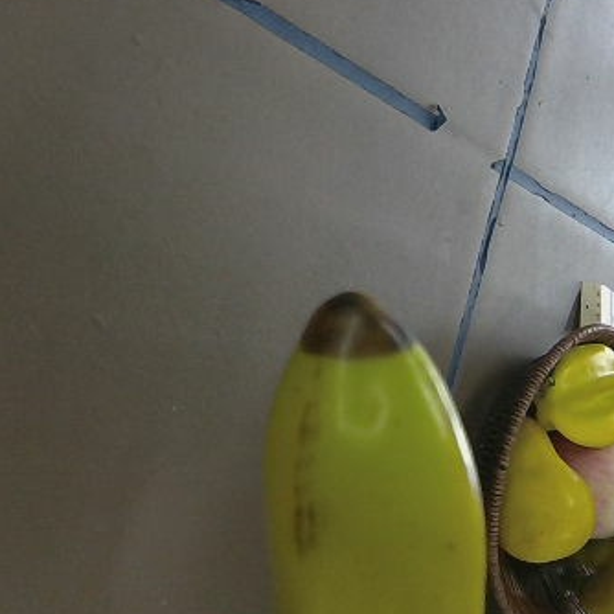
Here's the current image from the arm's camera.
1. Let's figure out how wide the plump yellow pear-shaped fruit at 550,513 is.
around 2.2 in
